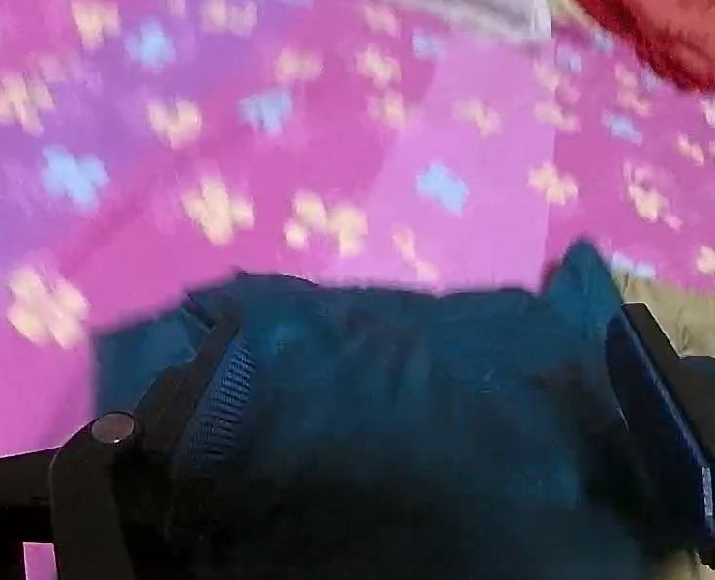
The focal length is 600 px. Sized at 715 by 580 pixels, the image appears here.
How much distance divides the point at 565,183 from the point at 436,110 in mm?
114

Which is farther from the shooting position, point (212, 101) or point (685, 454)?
point (212, 101)

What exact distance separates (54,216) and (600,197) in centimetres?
37.3

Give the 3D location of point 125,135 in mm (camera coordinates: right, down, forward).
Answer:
(-140, -85, 327)

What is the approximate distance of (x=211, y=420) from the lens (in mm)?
92

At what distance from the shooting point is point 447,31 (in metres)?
0.55

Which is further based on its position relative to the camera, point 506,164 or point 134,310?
point 506,164

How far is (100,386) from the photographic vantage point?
0.20 m

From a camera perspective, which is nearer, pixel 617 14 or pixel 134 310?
pixel 134 310

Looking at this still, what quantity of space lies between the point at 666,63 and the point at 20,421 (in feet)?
2.91

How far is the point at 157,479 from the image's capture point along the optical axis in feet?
0.25

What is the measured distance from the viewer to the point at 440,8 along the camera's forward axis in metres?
0.58

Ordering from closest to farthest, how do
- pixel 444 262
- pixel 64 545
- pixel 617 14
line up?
pixel 64 545 < pixel 444 262 < pixel 617 14

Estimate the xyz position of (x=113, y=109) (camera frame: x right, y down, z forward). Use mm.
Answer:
(-155, -105, 338)

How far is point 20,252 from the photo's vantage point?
0.842 ft

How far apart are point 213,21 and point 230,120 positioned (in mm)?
134

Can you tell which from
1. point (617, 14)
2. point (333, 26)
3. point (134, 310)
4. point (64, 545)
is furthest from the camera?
point (617, 14)

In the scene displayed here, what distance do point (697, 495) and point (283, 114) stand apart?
35.8 centimetres

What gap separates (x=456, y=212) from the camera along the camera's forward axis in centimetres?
36.9

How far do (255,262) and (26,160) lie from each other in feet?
0.47

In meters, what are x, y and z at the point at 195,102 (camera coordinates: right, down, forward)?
(-0.108, -0.117, 0.365)

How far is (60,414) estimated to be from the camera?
0.712 feet

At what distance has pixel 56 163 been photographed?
11.70 inches
